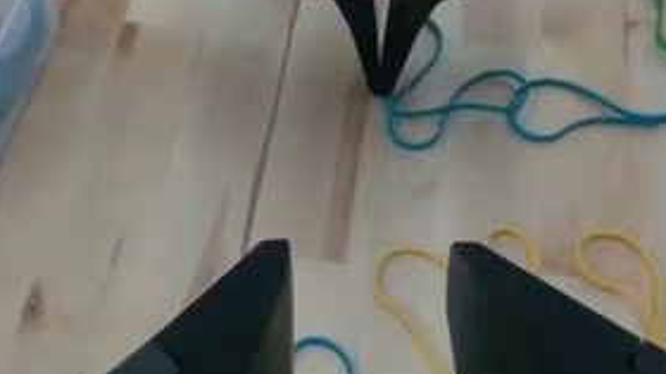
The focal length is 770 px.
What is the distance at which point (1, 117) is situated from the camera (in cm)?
35.2

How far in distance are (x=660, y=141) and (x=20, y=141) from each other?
310mm

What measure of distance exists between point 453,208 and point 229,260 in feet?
0.34

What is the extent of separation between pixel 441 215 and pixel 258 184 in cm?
8.5

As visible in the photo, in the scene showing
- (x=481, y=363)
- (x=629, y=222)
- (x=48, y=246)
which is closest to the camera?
(x=481, y=363)

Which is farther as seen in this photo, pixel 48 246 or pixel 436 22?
pixel 436 22

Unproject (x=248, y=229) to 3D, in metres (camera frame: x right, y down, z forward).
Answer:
(-0.038, 0.019, 0.346)

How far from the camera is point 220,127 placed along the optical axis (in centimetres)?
36.8

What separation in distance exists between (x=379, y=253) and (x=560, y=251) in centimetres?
8.3

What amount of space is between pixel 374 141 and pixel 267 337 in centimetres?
29.7

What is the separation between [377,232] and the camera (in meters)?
0.35

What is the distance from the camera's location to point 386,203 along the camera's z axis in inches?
14.11

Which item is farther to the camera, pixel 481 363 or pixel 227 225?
pixel 227 225

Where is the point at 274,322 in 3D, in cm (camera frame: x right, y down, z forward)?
(-0.6, 1.4, 8.3)

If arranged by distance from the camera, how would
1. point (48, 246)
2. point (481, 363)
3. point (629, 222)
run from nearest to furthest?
1. point (481, 363)
2. point (48, 246)
3. point (629, 222)

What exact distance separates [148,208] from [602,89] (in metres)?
0.23

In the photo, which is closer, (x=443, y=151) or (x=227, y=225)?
(x=227, y=225)

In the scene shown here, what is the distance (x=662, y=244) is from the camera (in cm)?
36.1

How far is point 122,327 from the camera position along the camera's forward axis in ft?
1.06

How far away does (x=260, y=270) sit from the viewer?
9.6 centimetres

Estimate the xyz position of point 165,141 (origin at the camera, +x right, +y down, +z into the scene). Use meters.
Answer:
(-0.080, -0.022, 0.362)

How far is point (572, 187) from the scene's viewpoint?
0.37m

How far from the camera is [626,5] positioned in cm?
42.4
